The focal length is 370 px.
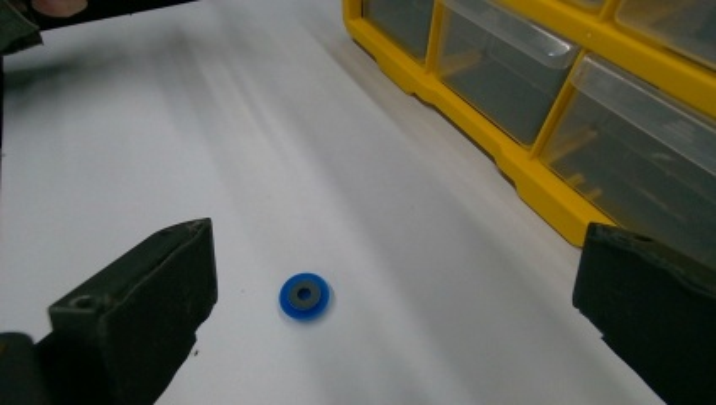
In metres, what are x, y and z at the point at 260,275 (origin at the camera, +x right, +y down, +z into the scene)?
(-0.060, 0.046, 0.229)

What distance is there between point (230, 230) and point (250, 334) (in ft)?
0.248

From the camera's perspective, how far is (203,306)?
3.29 inches

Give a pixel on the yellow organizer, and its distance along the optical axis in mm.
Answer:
(522, 169), 255 mm

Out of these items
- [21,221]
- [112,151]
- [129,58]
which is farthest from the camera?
[129,58]

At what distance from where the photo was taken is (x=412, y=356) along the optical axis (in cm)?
19.9

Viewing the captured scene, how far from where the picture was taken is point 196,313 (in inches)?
3.19

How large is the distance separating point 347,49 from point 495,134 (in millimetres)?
200

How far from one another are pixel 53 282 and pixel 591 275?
28.3 cm

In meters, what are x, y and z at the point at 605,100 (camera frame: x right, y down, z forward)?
(0.127, -0.052, 0.186)

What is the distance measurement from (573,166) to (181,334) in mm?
242

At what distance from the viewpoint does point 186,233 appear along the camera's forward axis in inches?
3.17

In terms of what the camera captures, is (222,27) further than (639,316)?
Yes

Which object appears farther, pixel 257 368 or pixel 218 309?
pixel 218 309

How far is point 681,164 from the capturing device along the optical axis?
181 millimetres

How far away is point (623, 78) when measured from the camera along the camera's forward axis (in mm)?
180

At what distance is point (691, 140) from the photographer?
16.3cm

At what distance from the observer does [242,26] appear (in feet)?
1.400

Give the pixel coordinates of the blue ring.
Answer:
(304,297)
